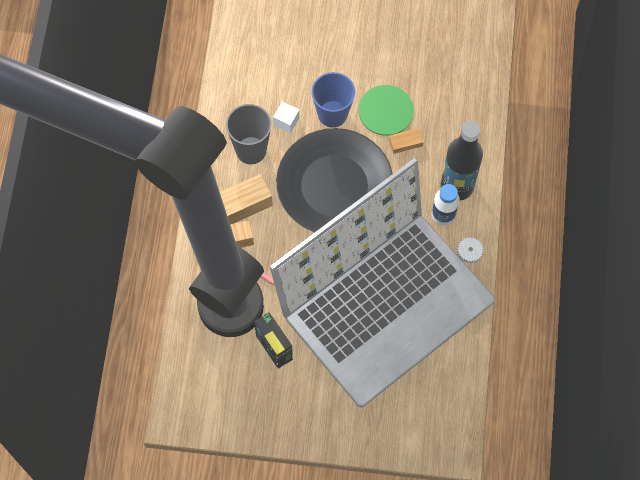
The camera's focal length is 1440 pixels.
Query: Please tell me whether the box seen at [273, 340] or pixel [95, 299] is farther from the camera.
Result: That would be pixel [95, 299].
Query: In three-dimensional space, how far apart are the box seen at [273, 340] and the bottle seen at [463, 160]?
Result: They're about 0.43 m apart.
Query: Camera-to-bottle seen at [463, 160] range?
Result: Approximately 2.39 m.
Query: How far into the scene is the block seen at [406, 140], counting from the camera?
Result: Approximately 2.55 m.
Query: How far does pixel [483, 262] lie from the point of view of this shot?
Result: Close to 2.49 m.
